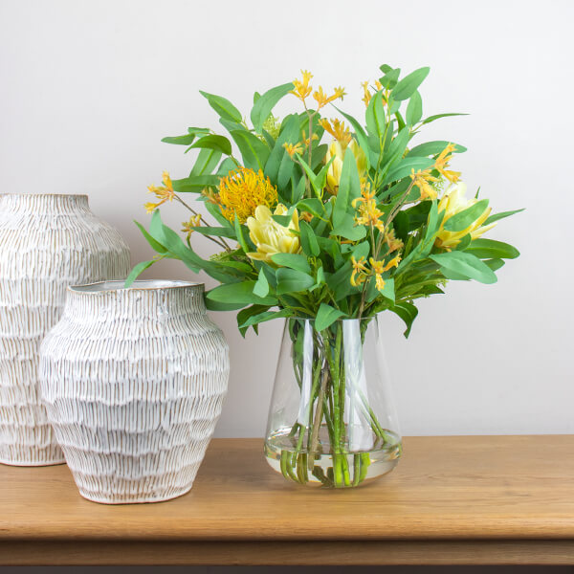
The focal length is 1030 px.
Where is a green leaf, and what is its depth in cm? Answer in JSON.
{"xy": [346, 189], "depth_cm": 121.6}
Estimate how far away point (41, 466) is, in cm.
145.2
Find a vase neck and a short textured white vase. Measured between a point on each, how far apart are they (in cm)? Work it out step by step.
Vase neck: pixel (134, 302), depth ≈ 129.5 cm
Short textured white vase: pixel (134, 386), depth ≈ 126.1 cm
Gap across the image ≈ 10.3 cm
Depth gap = 129.5 - 126.1 = 3.4 cm
Straight-line distance = √(gap across the image² + depth gap²) = √(10.3² + 3.4²) = 10.8 cm
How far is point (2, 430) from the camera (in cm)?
144.1
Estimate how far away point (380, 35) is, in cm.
158.6
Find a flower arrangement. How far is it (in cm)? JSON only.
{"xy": [326, 220], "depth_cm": 123.9}
